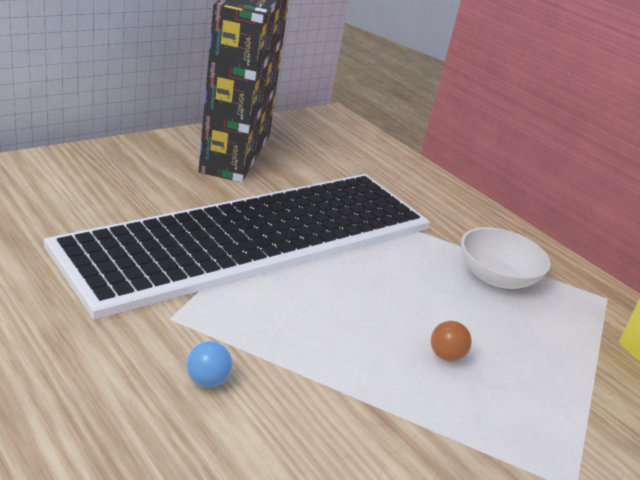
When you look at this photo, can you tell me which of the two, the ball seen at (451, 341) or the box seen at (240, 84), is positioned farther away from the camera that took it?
box
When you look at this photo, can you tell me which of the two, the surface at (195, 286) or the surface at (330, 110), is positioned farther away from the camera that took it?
surface at (330, 110)
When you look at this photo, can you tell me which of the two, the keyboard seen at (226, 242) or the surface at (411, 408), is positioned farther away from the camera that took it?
keyboard seen at (226, 242)
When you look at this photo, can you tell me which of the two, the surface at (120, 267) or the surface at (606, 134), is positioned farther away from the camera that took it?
surface at (606, 134)
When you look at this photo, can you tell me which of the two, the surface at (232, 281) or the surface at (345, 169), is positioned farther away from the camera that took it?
surface at (345, 169)
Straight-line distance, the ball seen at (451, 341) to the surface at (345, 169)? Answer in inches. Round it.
16
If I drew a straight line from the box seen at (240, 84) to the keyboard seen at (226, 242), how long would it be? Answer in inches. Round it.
8
